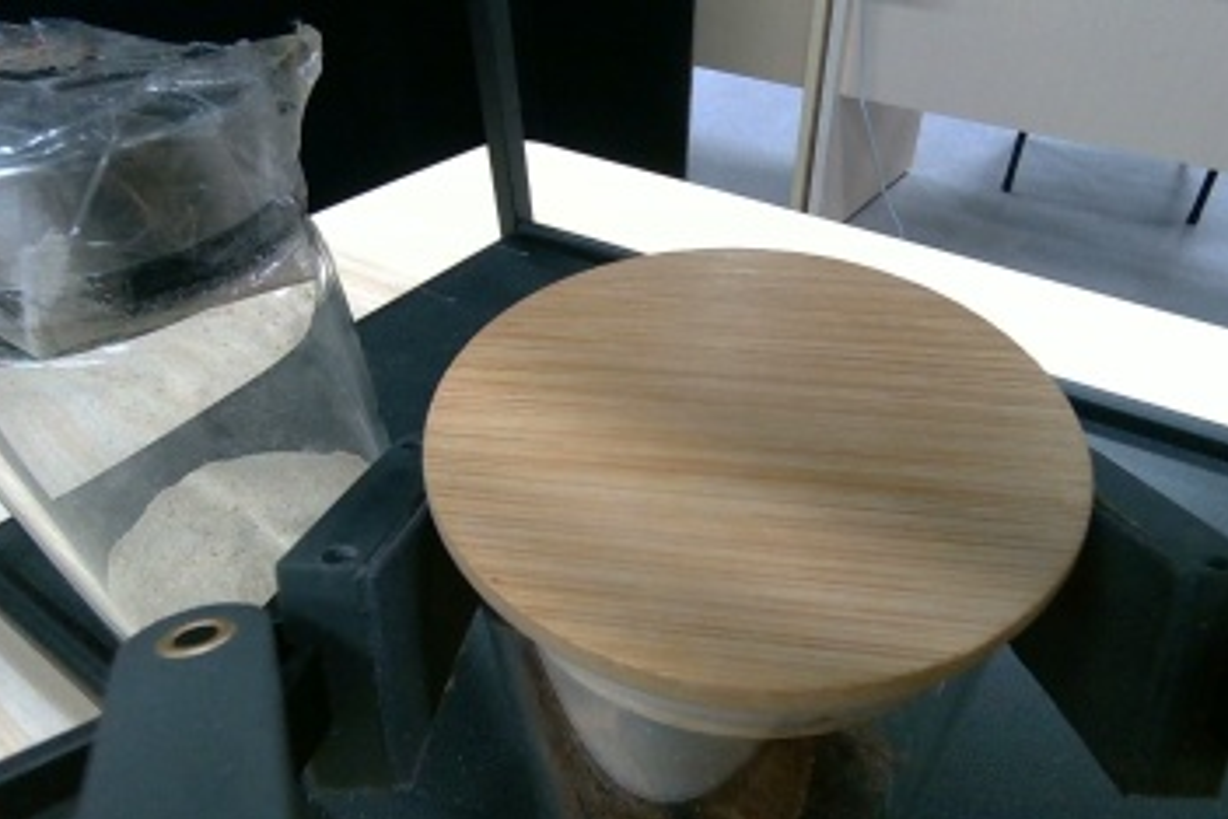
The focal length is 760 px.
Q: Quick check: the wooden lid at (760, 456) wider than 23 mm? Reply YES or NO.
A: YES
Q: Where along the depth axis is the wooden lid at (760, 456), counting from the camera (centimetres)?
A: About 7 cm
